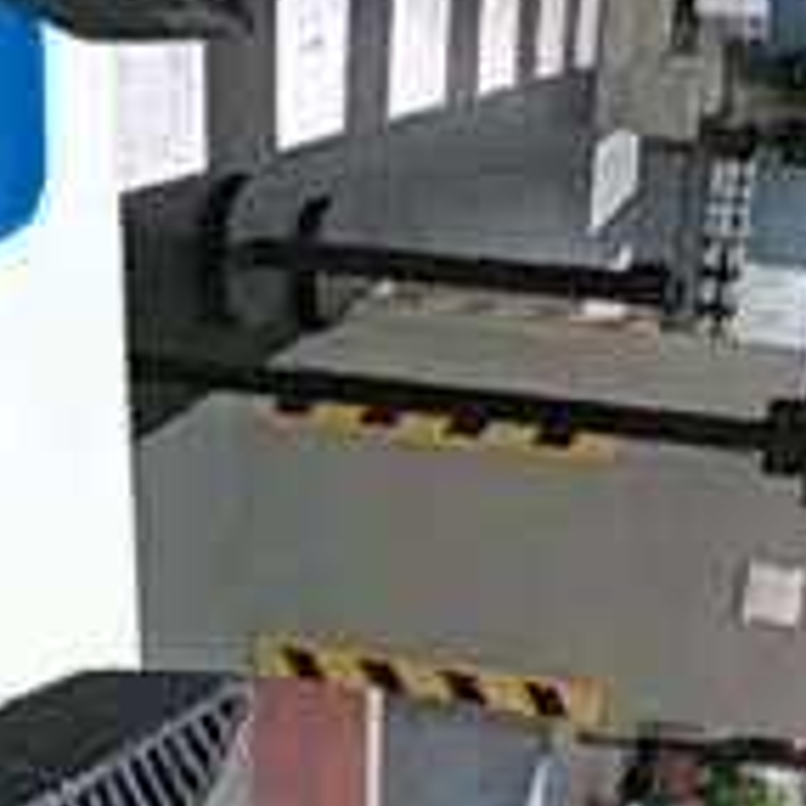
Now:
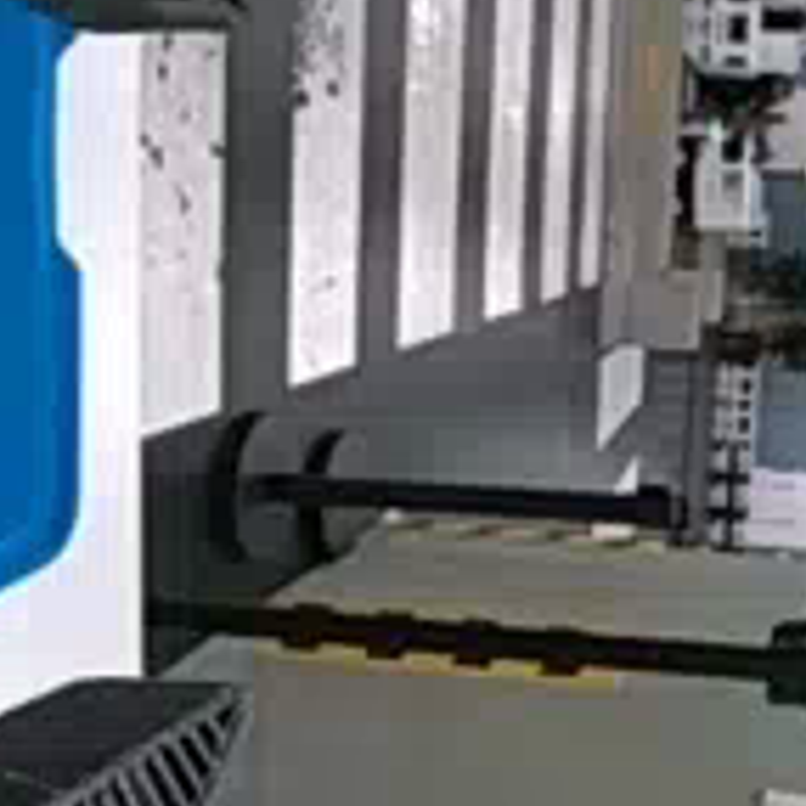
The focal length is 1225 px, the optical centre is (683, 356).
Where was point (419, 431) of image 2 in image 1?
[410, 203]
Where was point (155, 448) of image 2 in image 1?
[137, 202]
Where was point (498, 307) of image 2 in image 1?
[492, 81]
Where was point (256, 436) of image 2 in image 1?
[244, 199]
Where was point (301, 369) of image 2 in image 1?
[289, 131]
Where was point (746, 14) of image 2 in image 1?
out of view
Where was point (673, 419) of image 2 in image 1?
[666, 211]
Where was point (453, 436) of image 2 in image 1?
[445, 213]
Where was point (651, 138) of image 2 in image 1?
out of view
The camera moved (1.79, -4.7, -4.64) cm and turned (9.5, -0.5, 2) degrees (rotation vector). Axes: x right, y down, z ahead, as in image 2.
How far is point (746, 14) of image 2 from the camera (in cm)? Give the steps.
Match in image 1: out of view, so can't triangulate
Depth by eye: about 986.2 cm
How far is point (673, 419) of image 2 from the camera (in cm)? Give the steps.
Match in image 1: (666, 211)
Lens distortion: small
With the camera's turn undone = (666, 211) rotated by (-9.5, 0.5, -2) degrees = (675, 415)
Disparity in y = 415 - 419 = -4 px, too small to triangulate
Depth by eye: about 1105.8 cm
